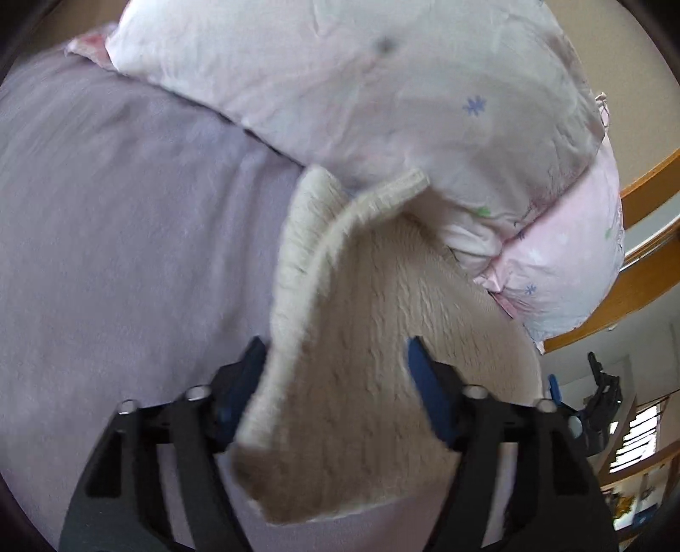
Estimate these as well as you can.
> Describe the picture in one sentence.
A gripper with dark fingers is over a cream cable-knit garment lying on a lilac bedsheet, next to pale pillows with small flower prints.
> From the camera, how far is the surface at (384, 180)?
Measured from the camera, the surface at (384, 180) is 0.193 m away.
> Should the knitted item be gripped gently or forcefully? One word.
Gently
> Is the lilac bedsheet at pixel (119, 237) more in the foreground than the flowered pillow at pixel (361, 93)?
yes
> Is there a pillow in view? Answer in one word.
Yes
